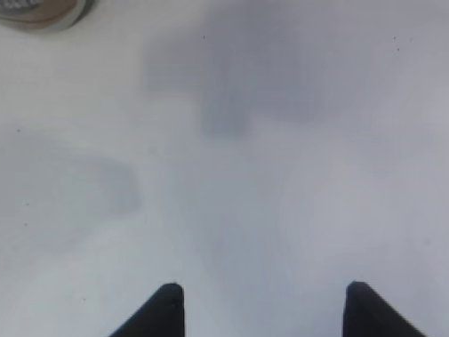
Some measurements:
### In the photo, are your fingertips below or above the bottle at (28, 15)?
below

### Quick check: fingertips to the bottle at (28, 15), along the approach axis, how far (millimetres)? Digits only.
82

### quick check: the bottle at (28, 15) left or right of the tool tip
left

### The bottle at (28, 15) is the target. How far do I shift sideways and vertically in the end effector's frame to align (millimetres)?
left by 91, up by 78

